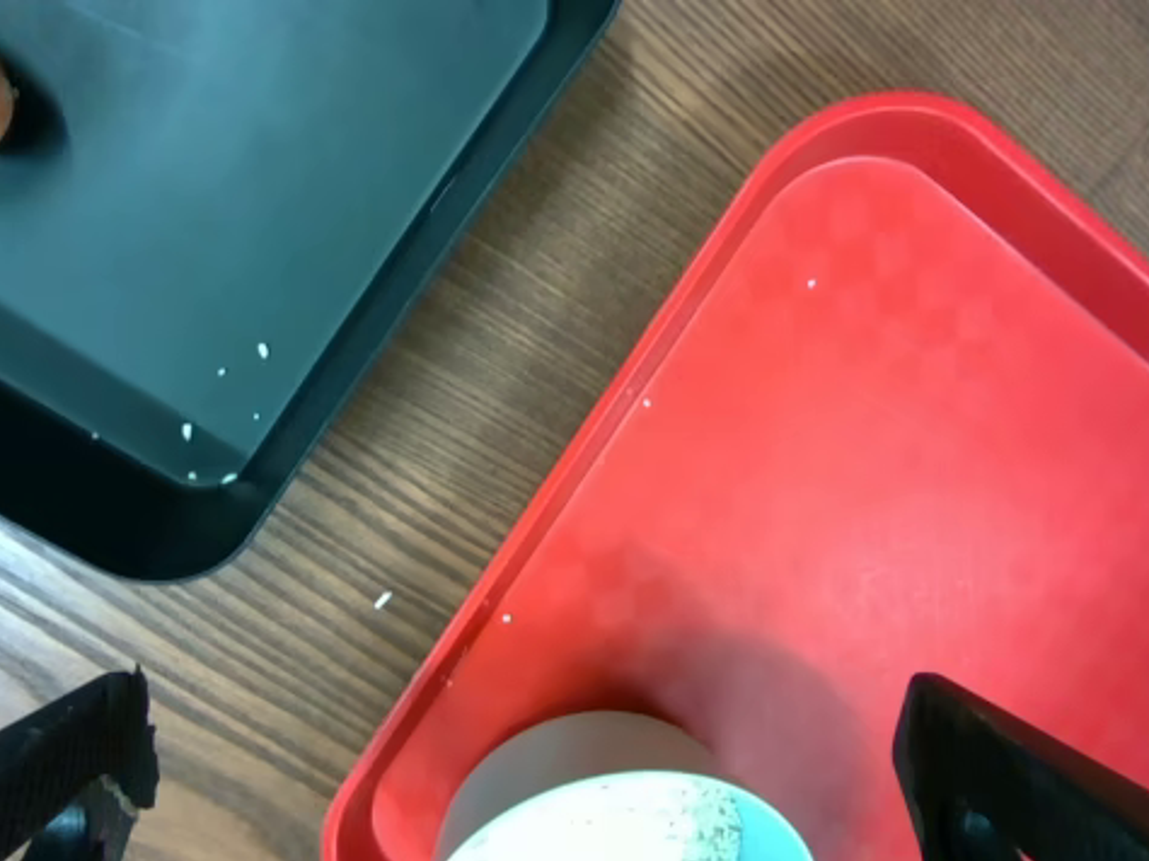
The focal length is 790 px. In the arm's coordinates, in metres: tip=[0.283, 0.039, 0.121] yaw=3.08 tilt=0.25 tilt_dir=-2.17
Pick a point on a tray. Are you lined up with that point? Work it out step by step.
Tray: pixel (932, 460)
Where the gripper would land: (463, 447)
Error right in the image ≈ 0.145 m
Error up in the image ≈ -0.008 m
Image right, in the arm's axes = (cos(yaw), sin(yaw)) = (cos(3.08), sin(3.08)) = (-0.998, 0.062)
Image up, in the arm's axes = (-sin(yaw), cos(yaw)) = (-0.062, -0.998)
Move = error right * image right + error up * image up = 0.145 * (-0.998, 0.062) + (-0.008) * (-0.062, -0.998) = (-0.144, 0.017) m
Goal = tip + move = (0.283, 0.039) + (-0.144, 0.017) = (0.139, 0.056) m
Distance to move = sqrt((-0.144)^2 + 0.017^2) = 0.145 m
Lined up (within 0.02 m)? 0.145 >= 0.02, so no
